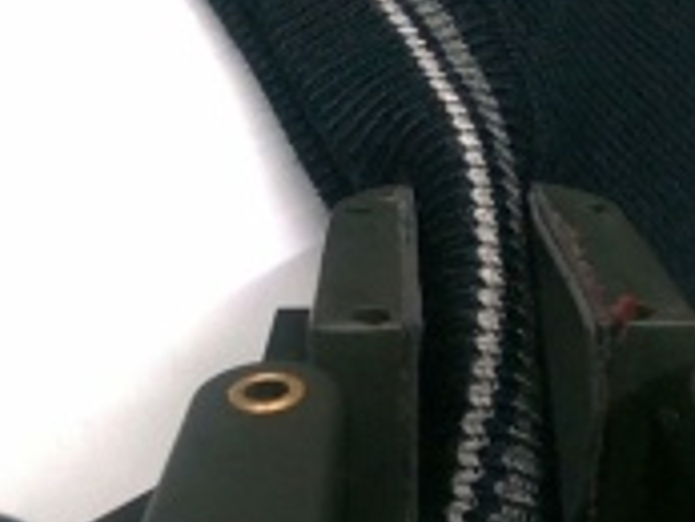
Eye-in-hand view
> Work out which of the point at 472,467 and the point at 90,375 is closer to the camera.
The point at 472,467
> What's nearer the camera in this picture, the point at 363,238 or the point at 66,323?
The point at 363,238
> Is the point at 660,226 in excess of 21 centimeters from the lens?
Nope
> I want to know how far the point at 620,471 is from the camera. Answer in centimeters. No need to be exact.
9 centimeters
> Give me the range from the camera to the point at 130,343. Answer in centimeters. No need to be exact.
12 centimeters
